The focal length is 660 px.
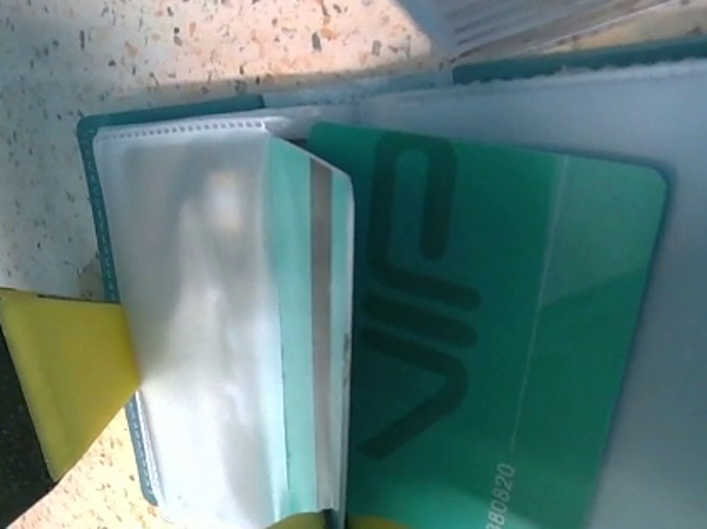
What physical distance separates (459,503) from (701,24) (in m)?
0.08

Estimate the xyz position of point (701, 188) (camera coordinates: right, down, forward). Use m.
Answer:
(0.043, -0.009, 0.084)

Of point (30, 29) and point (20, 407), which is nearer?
point (20, 407)

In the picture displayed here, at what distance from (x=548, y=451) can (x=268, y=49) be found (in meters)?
0.09

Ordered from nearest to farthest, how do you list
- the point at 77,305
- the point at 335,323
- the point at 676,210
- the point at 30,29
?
1. the point at 676,210
2. the point at 335,323
3. the point at 77,305
4. the point at 30,29

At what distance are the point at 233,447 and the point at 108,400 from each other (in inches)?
1.14

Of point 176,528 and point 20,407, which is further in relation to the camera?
point 176,528

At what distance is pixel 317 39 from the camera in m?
0.12

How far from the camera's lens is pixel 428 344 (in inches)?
4.26

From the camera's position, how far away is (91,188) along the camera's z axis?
16.9 cm

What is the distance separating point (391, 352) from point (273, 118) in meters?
0.05

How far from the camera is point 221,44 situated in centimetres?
13.3

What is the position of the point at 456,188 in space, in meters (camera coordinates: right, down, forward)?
(0.016, -0.011, 0.101)

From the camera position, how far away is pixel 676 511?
9.2cm

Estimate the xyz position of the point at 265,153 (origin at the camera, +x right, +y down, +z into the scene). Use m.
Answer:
(-0.016, -0.020, 0.118)

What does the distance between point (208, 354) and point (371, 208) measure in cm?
5.3

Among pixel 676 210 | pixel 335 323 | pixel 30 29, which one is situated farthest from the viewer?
pixel 30 29

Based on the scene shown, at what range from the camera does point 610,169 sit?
3.48 inches

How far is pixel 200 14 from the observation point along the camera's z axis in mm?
135

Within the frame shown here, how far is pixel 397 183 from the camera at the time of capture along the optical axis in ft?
0.35

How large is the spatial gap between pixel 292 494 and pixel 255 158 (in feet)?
0.22

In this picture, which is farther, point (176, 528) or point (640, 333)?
point (176, 528)

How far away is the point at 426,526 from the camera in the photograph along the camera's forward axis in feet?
0.38
